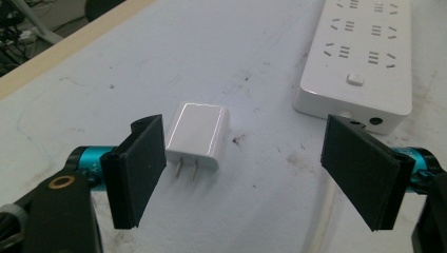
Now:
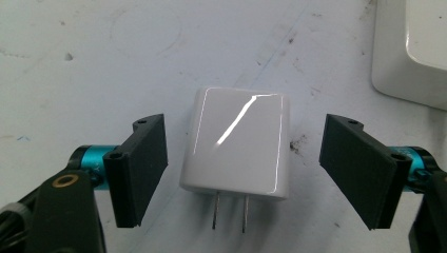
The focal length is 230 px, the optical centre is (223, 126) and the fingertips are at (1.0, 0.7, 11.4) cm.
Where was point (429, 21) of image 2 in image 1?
[319, 68]
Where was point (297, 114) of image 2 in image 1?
[242, 122]
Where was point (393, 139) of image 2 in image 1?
[301, 139]
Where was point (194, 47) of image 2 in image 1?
[185, 82]
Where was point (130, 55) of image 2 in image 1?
[146, 86]
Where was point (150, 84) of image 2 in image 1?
[155, 103]
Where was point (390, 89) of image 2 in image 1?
[301, 108]
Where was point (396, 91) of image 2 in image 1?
[307, 110]
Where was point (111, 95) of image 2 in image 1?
[132, 109]
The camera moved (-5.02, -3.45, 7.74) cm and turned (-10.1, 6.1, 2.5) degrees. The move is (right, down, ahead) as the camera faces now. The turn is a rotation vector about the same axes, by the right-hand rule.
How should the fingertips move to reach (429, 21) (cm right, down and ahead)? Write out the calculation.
Same point in image 1: (319, 68)
Lens distortion: small
Without the rotation = (319, 68) rotated by (10.1, -6.1, -2.5) degrees = (293, 22)
Parallax in x = 293 - 429 = -136 px
Pixels from centre = 293 - 223 = 70 px
Depth = (focal length * move right - pixels from centre * move ahead) / parallax = (230 * (-5.02) - 70 * 7.74) / (-136) = (-1154.6 - 541.8) / (-136) = -1696.4 / (-136) = 12.5 cm
Right of the camera = (x - centre x) * depth / focal length = (429 - 223) * 12.5 / 230 = 11.2 cm
Down from the camera = (y - centre y) * depth / focal length = (21 - 126) * 12.5 / 230 = -5.7 cm
From the fingertips = (right, down, depth) - fingertips = (11.2, -5.7, 12.5) - (1.0, 0.7, 11.4) = (10.2, -6.4, 1.1) cm
Between the fingers? no
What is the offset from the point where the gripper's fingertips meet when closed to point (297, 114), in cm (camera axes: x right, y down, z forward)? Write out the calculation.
Same point in image 1: (242, 122)
Lens distortion: small
Without the rotation = (242, 122) rotated by (10.1, -6.1, -2.5) degrees = (216, 81)
Parallax in x = 216 - 297 = -81 px
Pixels from centre = 216 - 223 = -7 px
Depth = (focal length * move right - pixels from centre * move ahead) / parallax = (230 * (-5.02) - (-7) * 7.74) / (-81) = (-1154.6 - (-54.18)) / (-81) = -1100.42 / (-81) = 13.6 cm
Right of the camera = (x - centre x) * depth / focal length = (297 - 223) * 13.6 / 230 = 4.4 cm
Down from the camera = (y - centre y) * depth / focal length = (114 - 126) * 13.6 / 230 = -0.7 cm
From the fingertips = (right, down, depth) - fingertips = (4.4, -0.7, 13.6) - (1.0, 0.7, 11.4) = (3.4, -1.4, 2.2) cm
Between the fingers? no
